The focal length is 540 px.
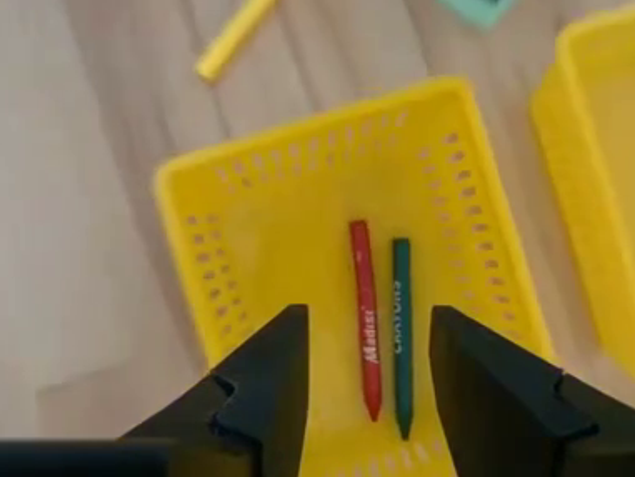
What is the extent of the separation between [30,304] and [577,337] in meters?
0.242

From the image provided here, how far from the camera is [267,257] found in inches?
9.27

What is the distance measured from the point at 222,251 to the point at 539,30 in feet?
0.569

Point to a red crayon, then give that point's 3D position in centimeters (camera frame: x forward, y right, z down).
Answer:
(365, 339), at (23.2, 2.1, 4.3)

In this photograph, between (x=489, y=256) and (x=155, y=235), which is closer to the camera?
(x=489, y=256)

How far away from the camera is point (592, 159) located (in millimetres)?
191

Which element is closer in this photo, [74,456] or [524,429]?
[74,456]

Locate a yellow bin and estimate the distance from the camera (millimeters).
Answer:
(247, 214), 235 millimeters

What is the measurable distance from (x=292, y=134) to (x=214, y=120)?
0.218ft

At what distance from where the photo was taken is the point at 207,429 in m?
0.060

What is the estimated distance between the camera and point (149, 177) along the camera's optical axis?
0.774 feet

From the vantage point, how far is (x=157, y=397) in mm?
236

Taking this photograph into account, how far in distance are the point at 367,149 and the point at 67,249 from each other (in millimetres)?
135

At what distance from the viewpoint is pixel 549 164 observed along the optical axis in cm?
23.9

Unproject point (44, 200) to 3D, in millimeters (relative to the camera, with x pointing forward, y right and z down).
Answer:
(234, -117, -16)

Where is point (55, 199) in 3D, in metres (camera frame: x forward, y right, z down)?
(0.234, -0.112, -0.017)

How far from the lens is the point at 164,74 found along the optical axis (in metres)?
0.236

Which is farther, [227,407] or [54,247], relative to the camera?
[54,247]

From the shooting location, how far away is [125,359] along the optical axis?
235 mm
